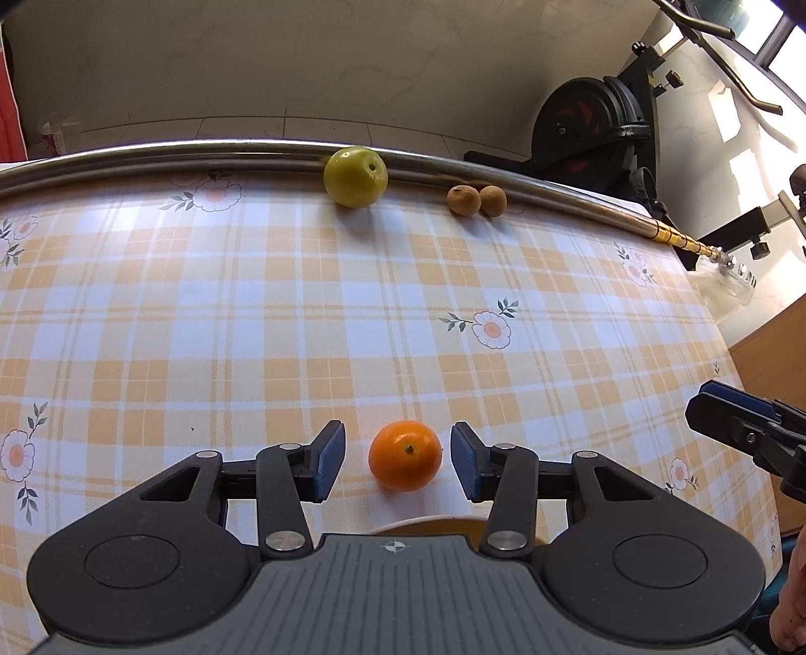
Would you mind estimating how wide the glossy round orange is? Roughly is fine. About 3 cm.
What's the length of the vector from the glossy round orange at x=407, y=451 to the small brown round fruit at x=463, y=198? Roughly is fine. About 22 cm.
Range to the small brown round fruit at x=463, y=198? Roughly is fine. About 29 cm.
